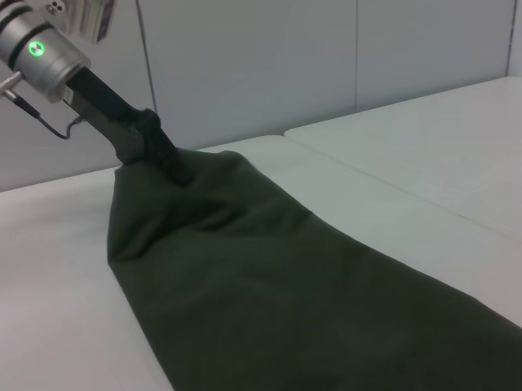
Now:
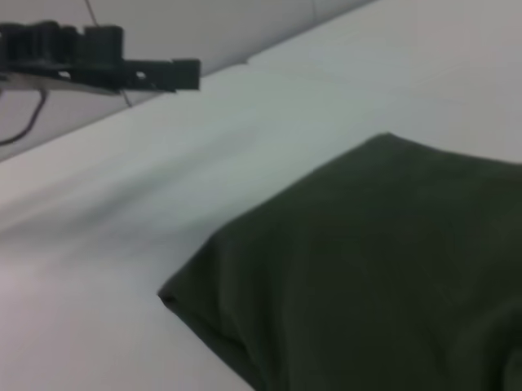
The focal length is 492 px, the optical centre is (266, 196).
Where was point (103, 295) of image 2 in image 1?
[99, 361]
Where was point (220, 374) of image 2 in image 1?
out of view
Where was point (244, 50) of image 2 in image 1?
[285, 123]
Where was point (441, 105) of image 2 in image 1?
[471, 229]
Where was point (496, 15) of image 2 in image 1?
out of view
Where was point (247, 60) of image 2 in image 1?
[284, 132]
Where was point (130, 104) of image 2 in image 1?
hidden
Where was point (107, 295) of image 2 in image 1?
[103, 362]
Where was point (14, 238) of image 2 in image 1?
[25, 273]
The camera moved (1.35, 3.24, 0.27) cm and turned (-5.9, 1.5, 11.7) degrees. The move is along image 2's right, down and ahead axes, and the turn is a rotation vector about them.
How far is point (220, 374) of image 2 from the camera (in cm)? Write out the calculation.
Same point in image 1: out of view, so can't triangulate
Depth by eye ≈ 27.6 cm
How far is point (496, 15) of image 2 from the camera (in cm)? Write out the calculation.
Same point in image 1: out of view, so can't triangulate
Depth by eye ≈ 70.9 cm
